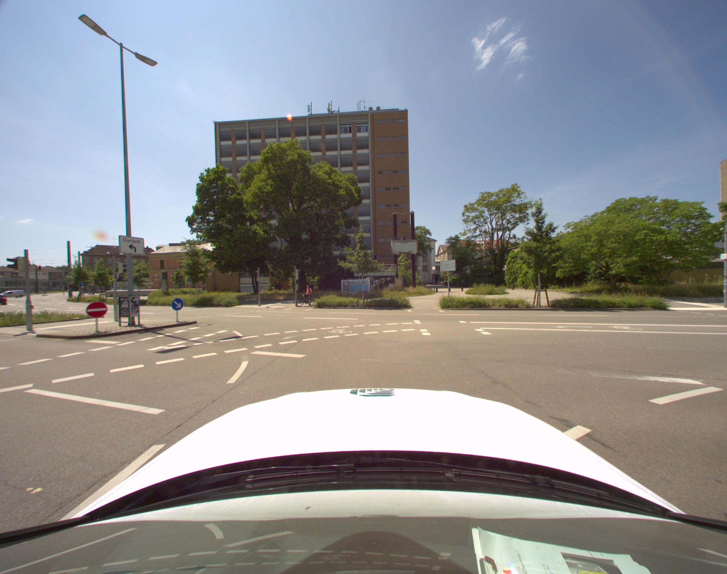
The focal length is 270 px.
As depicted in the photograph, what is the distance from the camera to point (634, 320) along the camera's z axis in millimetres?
11353

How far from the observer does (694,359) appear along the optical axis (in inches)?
214

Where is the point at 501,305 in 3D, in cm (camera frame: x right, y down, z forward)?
(893, 135, 1831)

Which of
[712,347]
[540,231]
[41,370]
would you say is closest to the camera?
[41,370]

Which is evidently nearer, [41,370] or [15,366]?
[41,370]

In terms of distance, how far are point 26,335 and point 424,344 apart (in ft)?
49.7

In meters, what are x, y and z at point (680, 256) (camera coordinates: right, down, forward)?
(25.70, -2.37, 22.45)

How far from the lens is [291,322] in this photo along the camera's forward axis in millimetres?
13032

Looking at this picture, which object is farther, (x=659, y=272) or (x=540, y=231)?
(x=659, y=272)

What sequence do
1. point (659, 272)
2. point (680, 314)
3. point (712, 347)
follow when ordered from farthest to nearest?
point (659, 272) → point (680, 314) → point (712, 347)

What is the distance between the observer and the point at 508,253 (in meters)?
46.8

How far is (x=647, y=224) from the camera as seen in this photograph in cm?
1894

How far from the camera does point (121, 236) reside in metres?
11.5

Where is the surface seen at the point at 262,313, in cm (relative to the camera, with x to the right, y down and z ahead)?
(-715, 188, 1843)

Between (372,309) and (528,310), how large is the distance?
10089 mm

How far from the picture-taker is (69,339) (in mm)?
9401

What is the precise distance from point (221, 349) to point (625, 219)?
28382 mm

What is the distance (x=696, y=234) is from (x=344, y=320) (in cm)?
2375

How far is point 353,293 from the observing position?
29.1 m

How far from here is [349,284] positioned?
31.0 m

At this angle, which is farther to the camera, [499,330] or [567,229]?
[567,229]

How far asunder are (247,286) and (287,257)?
69.4ft

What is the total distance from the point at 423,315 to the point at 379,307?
211 inches
